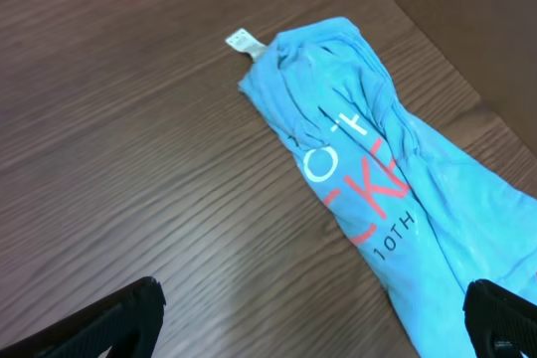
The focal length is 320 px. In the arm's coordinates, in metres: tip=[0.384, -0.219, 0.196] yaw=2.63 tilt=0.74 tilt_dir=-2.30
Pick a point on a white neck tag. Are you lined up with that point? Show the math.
White neck tag: pixel (242, 40)
Spot straight below the gripper: (269, 280)
Gap right in the image ≈ -0.041 m
Gap up in the image ≈ 0.249 m
Image right, in the arm's axes = (cos(yaw), sin(yaw)) = (cos(2.63), sin(2.63)) = (-0.872, 0.490)
Image up, in the arm's axes = (-sin(yaw), cos(yaw)) = (-0.490, -0.872)
Move = gap right × image right + gap up × image up = -0.041 × (-0.872, 0.490) + 0.249 × (-0.490, -0.872) = (-0.086, -0.237) m
New position = tip + move = (0.384, -0.219) + (-0.086, -0.237) = (0.298, -0.456) m
Distance to move = √((-0.086)² + (-0.237)²) = 0.252 m
Lined up (within 0.02 m)? 0.252 ≥ 0.02, so no
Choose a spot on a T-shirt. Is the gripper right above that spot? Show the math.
T-shirt: pixel (396, 169)
Spot straight below the gripper: (269, 280)
Gap right in the image ≈ 0.124 m
Gap up in the image ≈ 0.108 m
Image right, in the arm's axes = (cos(yaw), sin(yaw)) = (cos(2.63), sin(2.63)) = (-0.872, 0.490)
Image up, in the arm's axes = (-sin(yaw), cos(yaw)) = (-0.490, -0.872)
Move = gap right × image right + gap up × image up = 0.124 × (-0.872, 0.490) + 0.108 × (-0.490, -0.872) = (-0.161, -0.033) m
New position = tip + move = (0.384, -0.219) + (-0.161, -0.033) = (0.223, -0.252) m
Distance to move = √((-0.161)² + (-0.033)²) = 0.164 m
Lined up (within 0.02 m)? 0.164 ≥ 0.02, so no
